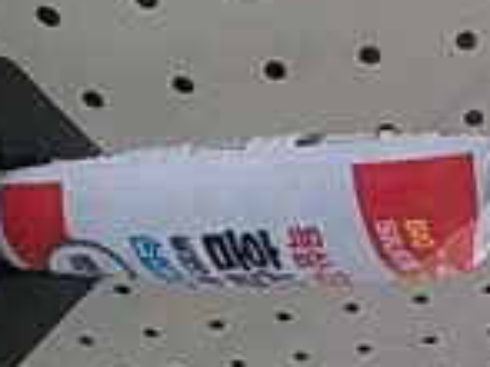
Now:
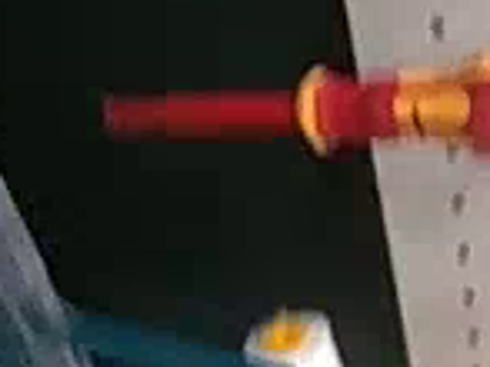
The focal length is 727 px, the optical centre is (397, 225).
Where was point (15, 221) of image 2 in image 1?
out of view
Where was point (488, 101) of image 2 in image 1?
out of view
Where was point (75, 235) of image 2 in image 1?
out of view
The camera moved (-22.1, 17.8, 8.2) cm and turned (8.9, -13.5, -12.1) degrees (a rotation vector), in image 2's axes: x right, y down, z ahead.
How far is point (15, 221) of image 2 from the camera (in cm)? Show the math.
Match in image 1: out of view, so can't triangulate
Depth by eye ≈ 28.3 cm
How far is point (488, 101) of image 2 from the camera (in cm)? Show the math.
Match in image 1: out of view, so can't triangulate
Depth by eye ≈ 22.2 cm
